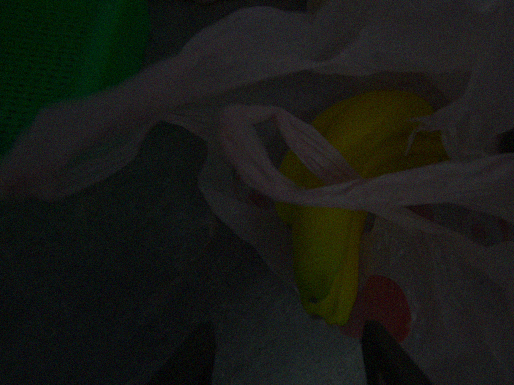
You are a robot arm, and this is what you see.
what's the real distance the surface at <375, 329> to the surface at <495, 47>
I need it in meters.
approximately 0.121 m
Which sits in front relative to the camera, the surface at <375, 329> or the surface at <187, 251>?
the surface at <375, 329>
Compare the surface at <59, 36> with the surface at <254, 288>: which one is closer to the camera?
the surface at <254, 288>
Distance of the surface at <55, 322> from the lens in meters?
approximately 0.207 m
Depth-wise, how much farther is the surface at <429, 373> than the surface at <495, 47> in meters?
approximately 0.079 m
